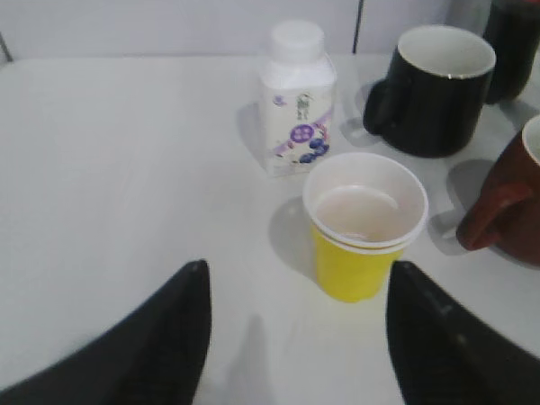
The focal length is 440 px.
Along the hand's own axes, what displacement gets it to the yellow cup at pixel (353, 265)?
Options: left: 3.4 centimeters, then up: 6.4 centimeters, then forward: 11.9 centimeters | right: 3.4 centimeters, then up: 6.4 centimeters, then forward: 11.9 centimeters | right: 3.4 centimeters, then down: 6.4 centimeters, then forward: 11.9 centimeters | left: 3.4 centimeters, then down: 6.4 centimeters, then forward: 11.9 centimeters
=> right: 3.4 centimeters, then down: 6.4 centimeters, then forward: 11.9 centimeters
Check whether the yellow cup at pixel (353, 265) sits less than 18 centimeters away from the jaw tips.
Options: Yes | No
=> Yes
